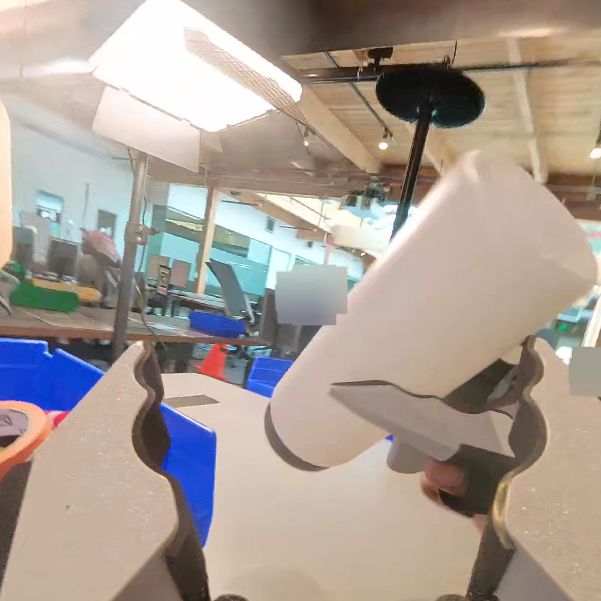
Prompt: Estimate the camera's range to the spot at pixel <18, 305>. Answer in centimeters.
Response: 216.3 cm.

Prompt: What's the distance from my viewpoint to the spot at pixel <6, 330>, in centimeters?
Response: 166.9 cm.

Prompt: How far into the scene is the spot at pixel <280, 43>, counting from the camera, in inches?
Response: 111.6 in.

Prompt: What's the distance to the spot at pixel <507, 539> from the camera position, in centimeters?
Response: 6.0 cm.

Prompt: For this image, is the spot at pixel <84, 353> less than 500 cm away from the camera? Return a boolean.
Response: True

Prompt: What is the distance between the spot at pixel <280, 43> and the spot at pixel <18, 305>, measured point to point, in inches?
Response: 79.2 in.

